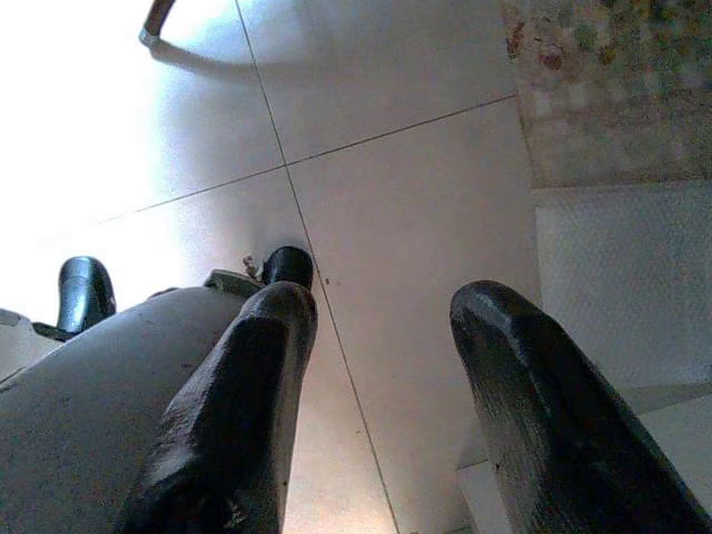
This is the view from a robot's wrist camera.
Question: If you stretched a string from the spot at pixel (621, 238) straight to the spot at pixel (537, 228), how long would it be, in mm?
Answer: 118 millimetres.

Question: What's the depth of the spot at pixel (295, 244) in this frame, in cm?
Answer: 62.3 centimetres.

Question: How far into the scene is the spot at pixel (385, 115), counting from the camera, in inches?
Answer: 23.9 inches.

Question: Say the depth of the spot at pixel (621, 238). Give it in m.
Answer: 0.630 metres.

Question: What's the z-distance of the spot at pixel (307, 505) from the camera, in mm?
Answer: 677 millimetres.

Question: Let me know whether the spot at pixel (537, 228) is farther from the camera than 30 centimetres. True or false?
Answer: True.

